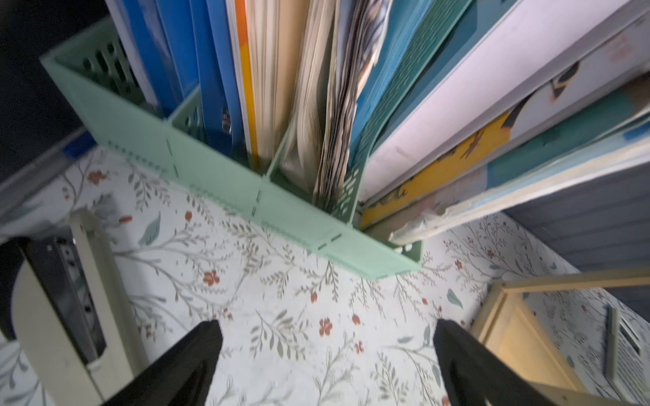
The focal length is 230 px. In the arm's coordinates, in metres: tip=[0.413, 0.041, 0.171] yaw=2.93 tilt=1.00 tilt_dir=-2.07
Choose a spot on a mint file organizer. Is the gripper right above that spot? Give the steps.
Mint file organizer: pixel (163, 144)
Going straight down, the gripper lands at: (260, 329)
Error right in the picture: about -0.105 m
Error up in the picture: about 0.125 m
Picture right, in the arm's axes = (cos(yaw), sin(yaw)) = (cos(2.93), sin(2.93)) = (-0.978, 0.210)
Picture up, in the arm's axes = (-sin(yaw), cos(yaw)) = (-0.210, -0.978)
Move = error right * picture right + error up * picture up = -0.105 * (-0.978, 0.210) + 0.125 * (-0.210, -0.978) = (0.076, -0.144) m
Goal = tip + move = (0.413, 0.041) + (0.076, -0.144) = (0.489, -0.103) m
Distance to move = sqrt(0.076^2 + (-0.144)^2) = 0.163 m
Lined up (within 0.02 m)? 0.163 >= 0.02, so no
